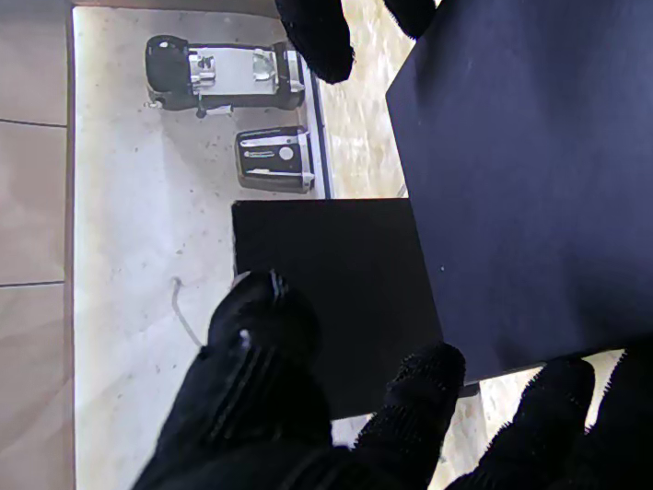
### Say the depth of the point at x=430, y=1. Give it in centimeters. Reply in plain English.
The point at x=430, y=1 sits 19.7 centimeters from the camera.

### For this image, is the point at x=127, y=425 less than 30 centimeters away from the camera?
No

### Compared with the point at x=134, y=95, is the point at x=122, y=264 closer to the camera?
Yes

